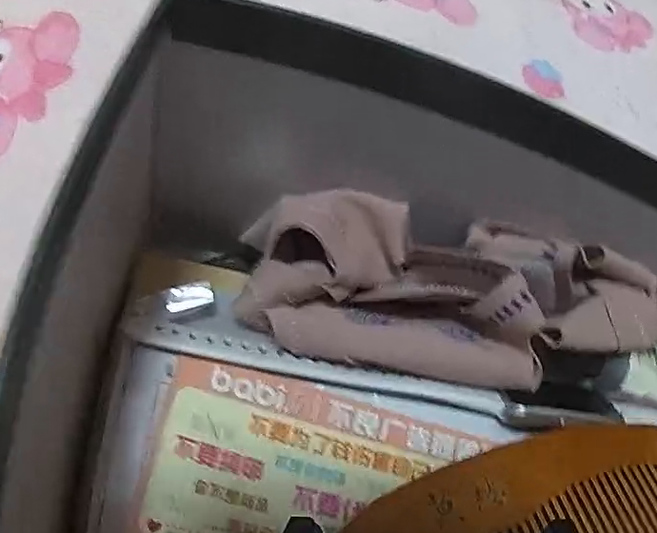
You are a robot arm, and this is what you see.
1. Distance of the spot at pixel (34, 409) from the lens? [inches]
about 3.7 inches
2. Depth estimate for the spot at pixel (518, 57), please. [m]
about 0.295 metres
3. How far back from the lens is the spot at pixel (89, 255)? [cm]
about 11.8 centimetres
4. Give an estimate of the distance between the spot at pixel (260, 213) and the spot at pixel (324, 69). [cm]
about 6.1 centimetres
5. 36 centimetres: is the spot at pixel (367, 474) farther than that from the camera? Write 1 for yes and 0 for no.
0
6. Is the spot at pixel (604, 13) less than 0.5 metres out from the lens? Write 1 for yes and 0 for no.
1
